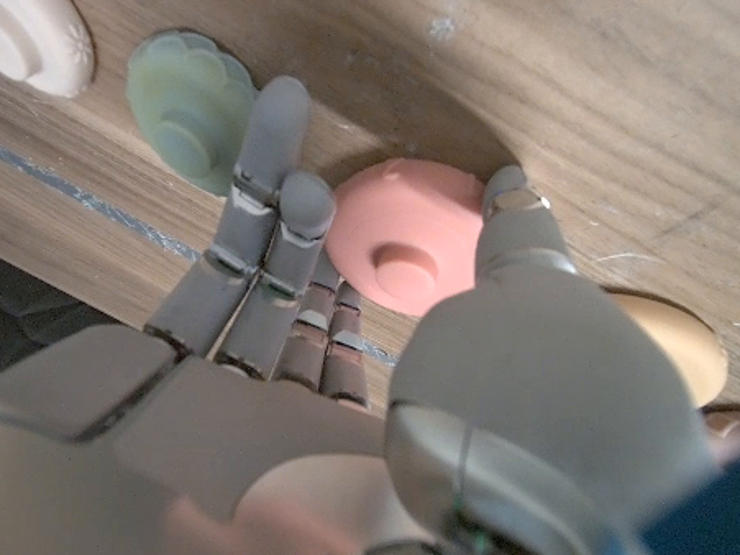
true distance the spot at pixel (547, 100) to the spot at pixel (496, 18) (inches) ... 1.0
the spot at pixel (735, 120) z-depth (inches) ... 4.3
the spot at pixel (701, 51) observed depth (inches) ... 3.9
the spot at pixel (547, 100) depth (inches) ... 4.6
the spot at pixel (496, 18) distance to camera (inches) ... 4.2
